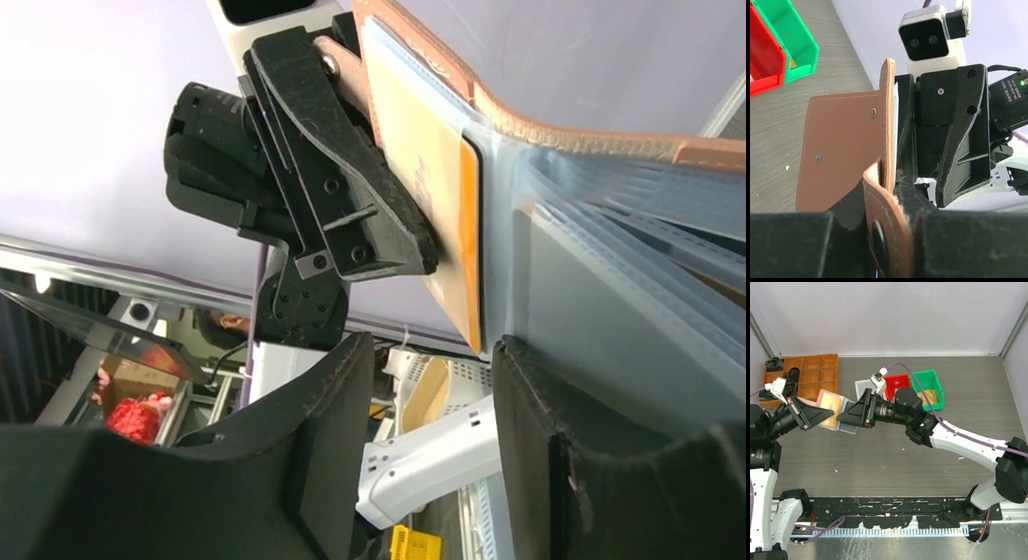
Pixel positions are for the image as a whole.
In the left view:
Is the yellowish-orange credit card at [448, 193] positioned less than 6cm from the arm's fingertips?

yes

